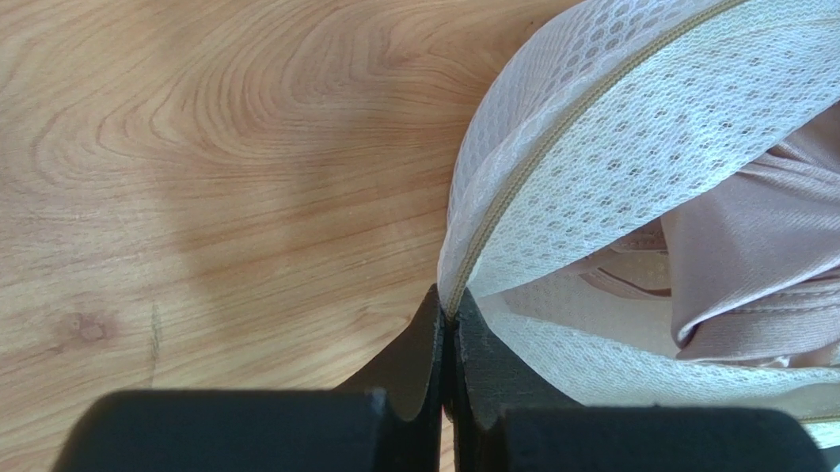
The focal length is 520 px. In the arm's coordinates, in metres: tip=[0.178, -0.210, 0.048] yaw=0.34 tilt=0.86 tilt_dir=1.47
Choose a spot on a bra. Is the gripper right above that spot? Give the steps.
Bra: at (795, 242)
Spot straight below the gripper: (397, 273)
Error right in the image ≈ 0.060 m
Error up in the image ≈ 0.021 m
Image right, in the arm's axes = (cos(yaw), sin(yaw)) = (cos(0.34), sin(0.34)) = (0.943, 0.333)
Image up, in the arm's axes = (-sin(yaw), cos(yaw)) = (-0.333, 0.943)
Move = error right × image right + error up × image up = 0.060 × (0.943, 0.333) + 0.021 × (-0.333, 0.943) = (0.050, 0.040) m
Target = tip + move = (0.178, -0.210) + (0.050, 0.040) = (0.228, -0.170) m
Length of the move = √(0.050² + 0.040²) = 0.064 m
Lined up (within 0.02 m)? 0.064 ≥ 0.02, so no
